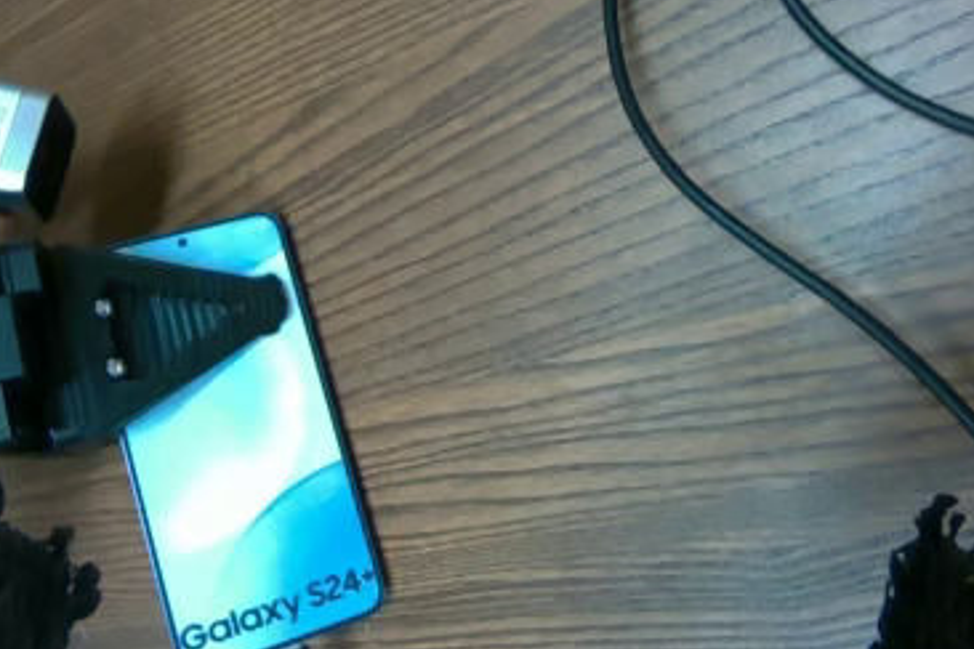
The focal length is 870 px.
What is the distance between the camera and the phone at (267, 573), in meters? Just the number. 0.315
The phone at (267, 573) left of the gripper? Yes or no? Yes
